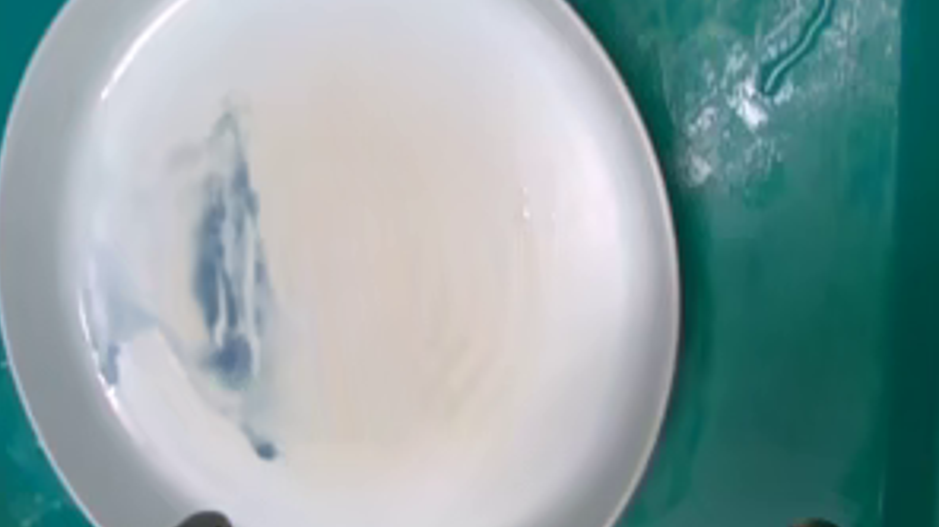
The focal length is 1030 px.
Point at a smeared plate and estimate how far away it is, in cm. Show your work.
Pixel: (334, 236)
Opposite edges: (29, 67), (643, 462)
Apparent size = sqrt((643 - 29)**2 + (462 - 67)**2) = 730 px
Physical size ~ 18.2 cm
Distance = focal length * physical size / apparent size = 1030 * 18.2 / 730 = 25.7 cm
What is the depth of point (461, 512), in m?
0.25
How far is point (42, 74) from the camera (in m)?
0.27
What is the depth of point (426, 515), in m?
0.26
